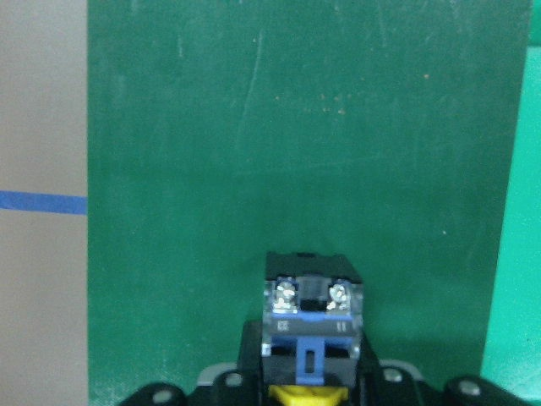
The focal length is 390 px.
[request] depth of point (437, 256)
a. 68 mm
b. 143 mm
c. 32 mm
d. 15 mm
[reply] b. 143 mm
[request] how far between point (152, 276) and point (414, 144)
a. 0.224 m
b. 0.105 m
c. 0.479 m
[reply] b. 0.105 m
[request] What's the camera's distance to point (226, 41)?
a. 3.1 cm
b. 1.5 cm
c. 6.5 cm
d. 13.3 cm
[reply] d. 13.3 cm
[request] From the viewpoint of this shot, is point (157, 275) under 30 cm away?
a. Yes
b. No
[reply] a. Yes
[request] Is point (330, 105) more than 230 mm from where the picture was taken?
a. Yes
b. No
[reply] b. No
